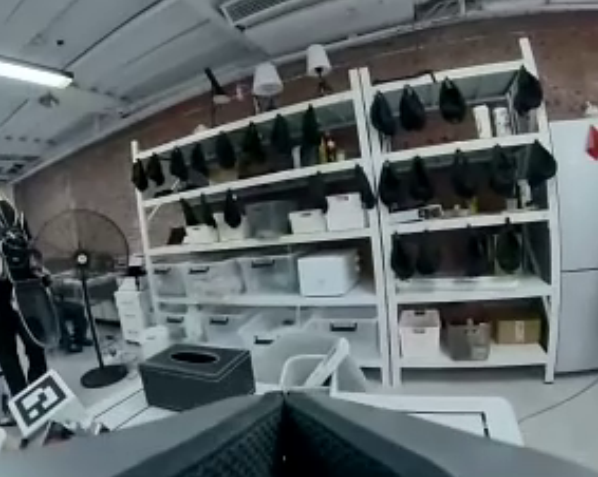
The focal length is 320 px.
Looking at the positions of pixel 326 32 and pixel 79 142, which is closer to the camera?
pixel 326 32

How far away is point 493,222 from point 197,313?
2378mm

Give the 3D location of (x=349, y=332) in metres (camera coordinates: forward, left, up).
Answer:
(2.125, -0.349, -0.640)

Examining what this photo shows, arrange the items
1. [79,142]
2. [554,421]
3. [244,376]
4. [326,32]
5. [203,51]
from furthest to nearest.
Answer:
[79,142] > [203,51] > [326,32] > [554,421] > [244,376]

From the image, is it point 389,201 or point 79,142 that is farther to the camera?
point 79,142

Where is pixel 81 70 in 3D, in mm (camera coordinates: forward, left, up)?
(2768, 2291, 1804)

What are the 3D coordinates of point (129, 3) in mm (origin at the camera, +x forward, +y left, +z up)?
(2016, 1315, 1878)

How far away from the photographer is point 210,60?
3127 mm

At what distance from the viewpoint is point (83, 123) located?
3.946m

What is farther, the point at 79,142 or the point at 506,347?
the point at 79,142

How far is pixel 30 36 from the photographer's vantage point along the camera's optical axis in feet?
6.494

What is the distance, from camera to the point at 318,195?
2009mm

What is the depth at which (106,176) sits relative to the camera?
12.974 feet

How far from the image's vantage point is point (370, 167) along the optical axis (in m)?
1.960

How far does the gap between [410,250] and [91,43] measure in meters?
3.265

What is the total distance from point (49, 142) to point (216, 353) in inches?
222.57

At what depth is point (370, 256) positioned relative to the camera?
261.1cm

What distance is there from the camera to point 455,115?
172.3 centimetres

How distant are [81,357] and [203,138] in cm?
271.0

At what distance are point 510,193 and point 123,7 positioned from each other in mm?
3085

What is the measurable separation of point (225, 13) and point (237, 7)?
12.1 centimetres

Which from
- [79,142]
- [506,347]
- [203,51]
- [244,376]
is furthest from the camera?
[79,142]

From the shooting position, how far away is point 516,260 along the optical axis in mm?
1683
